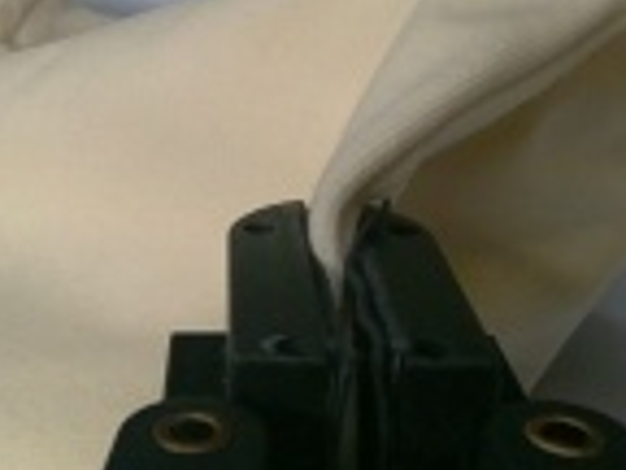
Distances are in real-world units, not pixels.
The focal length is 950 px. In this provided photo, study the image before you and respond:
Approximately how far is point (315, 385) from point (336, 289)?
0.062 ft

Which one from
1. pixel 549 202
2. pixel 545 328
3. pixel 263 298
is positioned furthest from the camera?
pixel 545 328

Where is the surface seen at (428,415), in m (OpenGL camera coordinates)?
(0.009, -0.014, -0.074)

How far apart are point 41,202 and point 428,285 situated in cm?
7.1

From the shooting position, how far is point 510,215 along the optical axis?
0.120m

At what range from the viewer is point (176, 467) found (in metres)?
0.066

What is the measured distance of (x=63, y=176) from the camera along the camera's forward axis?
13.6 centimetres

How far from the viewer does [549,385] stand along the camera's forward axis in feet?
0.604

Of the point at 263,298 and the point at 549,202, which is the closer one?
the point at 263,298

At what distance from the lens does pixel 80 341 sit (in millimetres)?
121

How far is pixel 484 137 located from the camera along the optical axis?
0.106m

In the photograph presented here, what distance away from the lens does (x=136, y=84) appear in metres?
0.140

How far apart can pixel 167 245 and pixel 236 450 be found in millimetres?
58

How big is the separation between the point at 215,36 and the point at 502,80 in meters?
0.056

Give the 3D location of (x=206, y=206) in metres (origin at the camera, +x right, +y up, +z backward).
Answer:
(-0.014, 0.004, -0.124)

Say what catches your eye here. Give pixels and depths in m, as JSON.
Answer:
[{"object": "fabric", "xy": [176, 254], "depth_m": 0.122}]

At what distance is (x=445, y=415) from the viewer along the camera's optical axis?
74mm
